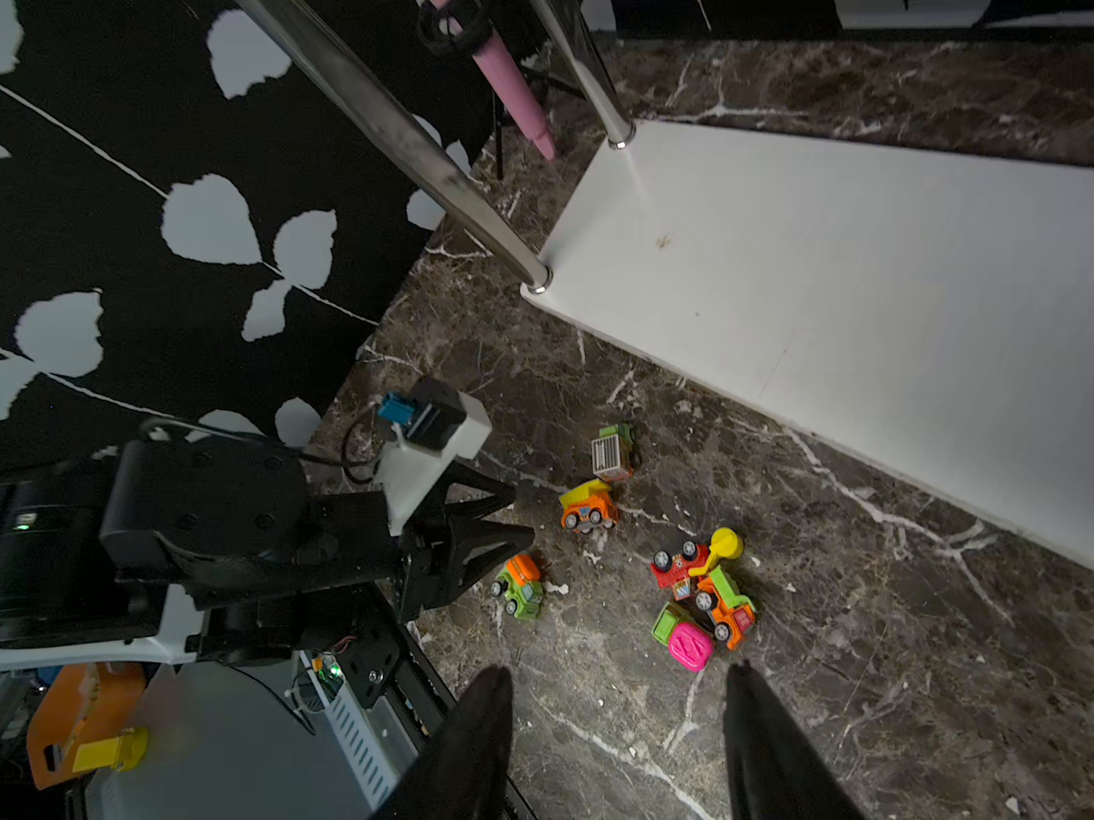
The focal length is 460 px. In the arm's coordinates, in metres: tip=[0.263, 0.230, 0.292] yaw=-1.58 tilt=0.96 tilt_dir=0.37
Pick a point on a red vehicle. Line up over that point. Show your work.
Red vehicle: pixel (669, 568)
Spot straight below the gripper: (797, 648)
Offset right in the picture: about -0.081 m
Offset up in the picture: about 0.051 m
Picture right, in the arm's axes = (cos(yaw), sin(yaw)) = (cos(-1.58), sin(-1.58)) = (-0.009, -1.000)
Picture up, in the arm's axes = (-sin(yaw), cos(yaw)) = (1.000, -0.009)
Move = offset right * picture right + offset up * picture up = -0.081 * (-0.009, -1.000) + 0.051 * (1.000, -0.009) = (0.052, 0.081) m
New position = tip + move = (0.263, 0.230) + (0.052, 0.081) = (0.315, 0.311) m
Length of the move = sqrt(0.052^2 + 0.081^2) = 0.096 m
Lined up to begin with (within 0.02 m)? 0.096 >= 0.02, so no
